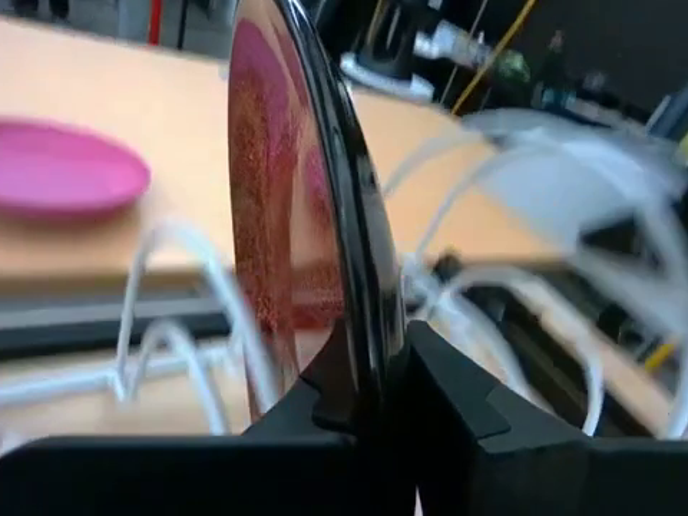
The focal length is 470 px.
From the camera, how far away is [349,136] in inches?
3.19

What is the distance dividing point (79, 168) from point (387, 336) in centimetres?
48.7

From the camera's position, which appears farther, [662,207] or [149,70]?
[149,70]

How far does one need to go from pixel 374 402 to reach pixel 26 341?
318mm

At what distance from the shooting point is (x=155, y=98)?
73.6cm

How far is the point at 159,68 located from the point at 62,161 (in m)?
0.49

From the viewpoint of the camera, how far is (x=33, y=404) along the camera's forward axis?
269 mm

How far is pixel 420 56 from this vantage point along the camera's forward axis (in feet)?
6.67

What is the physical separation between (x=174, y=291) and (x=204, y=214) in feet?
0.43

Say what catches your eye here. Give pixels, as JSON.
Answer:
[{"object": "red-brown glossy plate", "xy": [281, 215]}]

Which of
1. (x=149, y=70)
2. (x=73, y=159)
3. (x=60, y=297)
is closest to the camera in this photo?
(x=60, y=297)

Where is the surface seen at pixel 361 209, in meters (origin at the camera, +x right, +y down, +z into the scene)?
(0.003, -0.008, 0.078)

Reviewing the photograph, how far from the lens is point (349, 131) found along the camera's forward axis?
0.08 metres

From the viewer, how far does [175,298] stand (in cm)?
38.7

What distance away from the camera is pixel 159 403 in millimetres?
303

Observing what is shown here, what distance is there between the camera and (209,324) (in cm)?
37.1

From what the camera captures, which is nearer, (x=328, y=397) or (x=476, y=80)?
(x=328, y=397)

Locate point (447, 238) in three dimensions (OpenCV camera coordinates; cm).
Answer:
(14.6, -2.7, 66.3)
